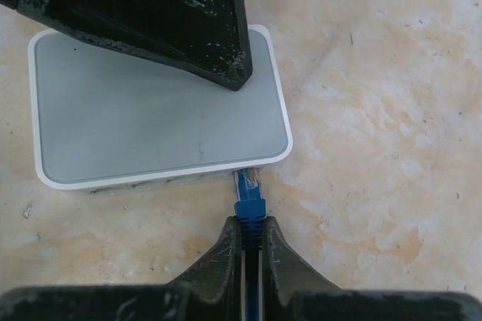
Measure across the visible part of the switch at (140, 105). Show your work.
Actual size: about 10.2 cm
Opposite edges: (31, 113), (282, 97)
Size in the image = sqrt((282 - 31)^2 + (113 - 97)^2) = 252 px
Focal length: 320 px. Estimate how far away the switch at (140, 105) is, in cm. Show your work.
Depth = focal length * actual size / size in the image = 320 * 10.2 / 252 = 13.0 cm
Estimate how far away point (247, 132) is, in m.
0.140
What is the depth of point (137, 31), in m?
0.104
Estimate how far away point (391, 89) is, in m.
0.192
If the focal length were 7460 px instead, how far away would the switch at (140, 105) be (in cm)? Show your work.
Depth = focal length * actual size / size in the image = 7460 * 10.2 / 252 = 302.0 cm
